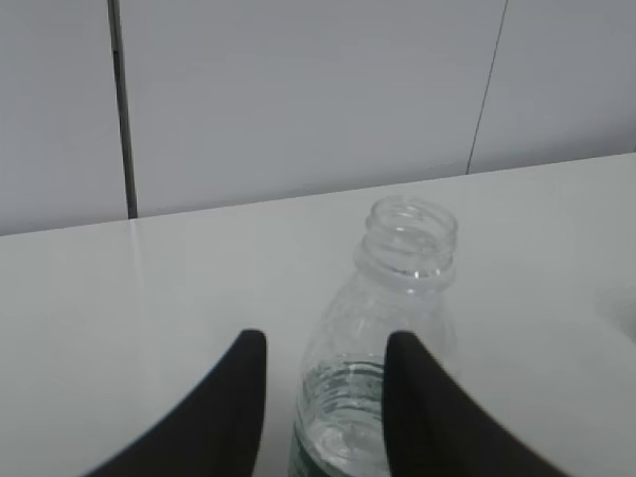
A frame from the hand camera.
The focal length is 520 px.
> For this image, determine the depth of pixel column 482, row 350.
It's 36.6 centimetres away.
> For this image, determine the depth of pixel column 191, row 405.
It's 8.6 centimetres away.
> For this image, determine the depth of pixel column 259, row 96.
It's 48.4 centimetres away.
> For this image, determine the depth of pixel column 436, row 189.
It's 59.8 centimetres away.
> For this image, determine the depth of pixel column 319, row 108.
It's 51.8 centimetres away.
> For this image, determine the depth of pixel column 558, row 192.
It's 61.9 centimetres away.
